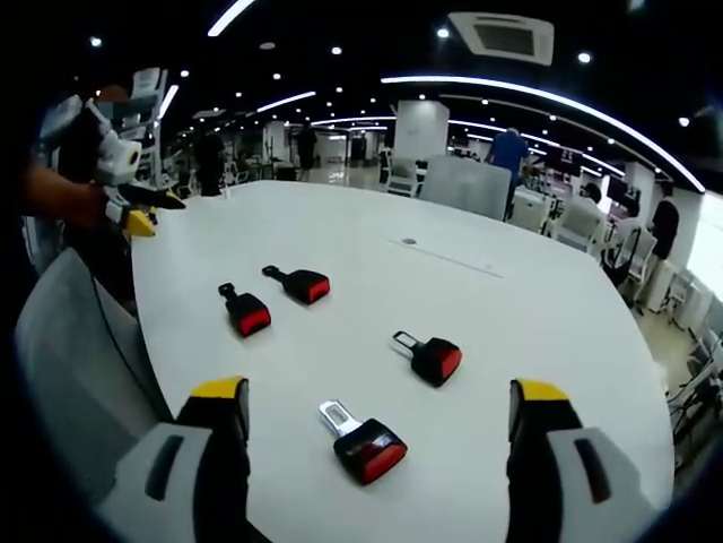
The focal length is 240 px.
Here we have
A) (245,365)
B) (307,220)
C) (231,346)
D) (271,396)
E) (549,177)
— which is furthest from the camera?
(549,177)

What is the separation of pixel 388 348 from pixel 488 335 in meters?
0.155

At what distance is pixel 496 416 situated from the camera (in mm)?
199

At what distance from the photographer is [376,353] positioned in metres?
0.282

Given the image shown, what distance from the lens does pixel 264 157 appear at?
16.926 feet

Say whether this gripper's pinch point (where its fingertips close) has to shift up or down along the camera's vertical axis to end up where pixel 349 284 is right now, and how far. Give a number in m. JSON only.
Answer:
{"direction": "up", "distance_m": 0.051}

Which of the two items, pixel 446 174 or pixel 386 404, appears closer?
pixel 386 404

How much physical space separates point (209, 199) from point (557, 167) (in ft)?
12.144

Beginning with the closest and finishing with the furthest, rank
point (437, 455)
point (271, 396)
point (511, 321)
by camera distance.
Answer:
point (437, 455)
point (271, 396)
point (511, 321)

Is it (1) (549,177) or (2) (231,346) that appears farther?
(1) (549,177)

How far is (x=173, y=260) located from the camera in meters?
0.457

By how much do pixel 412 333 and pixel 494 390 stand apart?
0.444 ft

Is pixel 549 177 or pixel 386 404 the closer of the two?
pixel 386 404

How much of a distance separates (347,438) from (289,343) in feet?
0.509

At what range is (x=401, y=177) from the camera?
2.972 metres

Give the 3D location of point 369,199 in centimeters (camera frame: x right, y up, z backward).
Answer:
(-0.1, 36.6, -106.9)

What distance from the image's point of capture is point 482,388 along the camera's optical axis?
235 mm

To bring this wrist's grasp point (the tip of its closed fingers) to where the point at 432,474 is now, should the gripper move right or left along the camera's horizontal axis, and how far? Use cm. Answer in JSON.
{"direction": "right", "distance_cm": 5.0}

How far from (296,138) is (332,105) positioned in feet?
4.511

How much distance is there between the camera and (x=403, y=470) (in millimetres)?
157

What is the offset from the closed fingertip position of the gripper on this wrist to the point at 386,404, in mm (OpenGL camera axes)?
(13, -67, -94)

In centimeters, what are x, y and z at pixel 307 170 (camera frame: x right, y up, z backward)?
(-161.6, 280.4, -560.0)

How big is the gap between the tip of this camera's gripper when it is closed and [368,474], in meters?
0.090

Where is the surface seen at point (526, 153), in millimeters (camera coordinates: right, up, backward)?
(1750, 1397, -1971)

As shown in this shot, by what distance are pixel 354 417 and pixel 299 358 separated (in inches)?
3.97

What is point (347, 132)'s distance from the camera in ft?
18.333

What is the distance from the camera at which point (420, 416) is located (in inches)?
8.17
